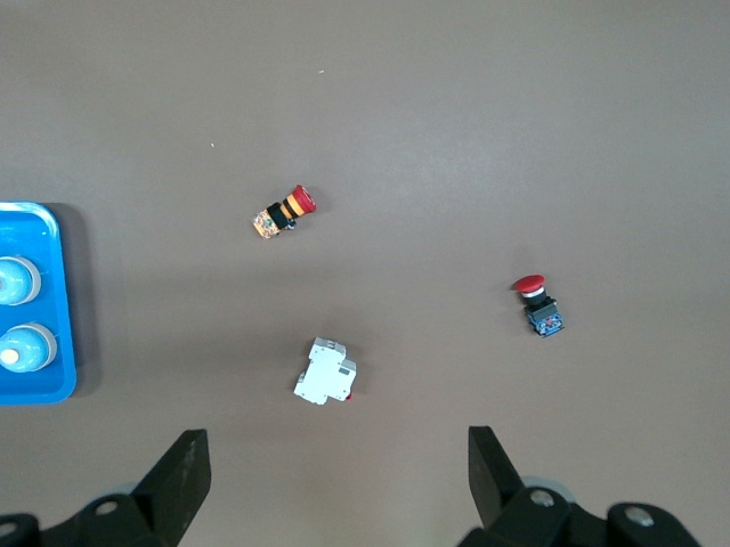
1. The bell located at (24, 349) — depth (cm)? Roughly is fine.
Approximately 56cm.
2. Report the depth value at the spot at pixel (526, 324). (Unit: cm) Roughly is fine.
Approximately 61cm.
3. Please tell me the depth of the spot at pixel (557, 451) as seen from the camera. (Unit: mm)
Approximately 637mm.
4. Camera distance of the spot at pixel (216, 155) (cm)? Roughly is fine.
Approximately 57cm.
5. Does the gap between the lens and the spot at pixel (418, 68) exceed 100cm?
Nope.
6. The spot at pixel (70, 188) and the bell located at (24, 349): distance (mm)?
Approximately 213mm.
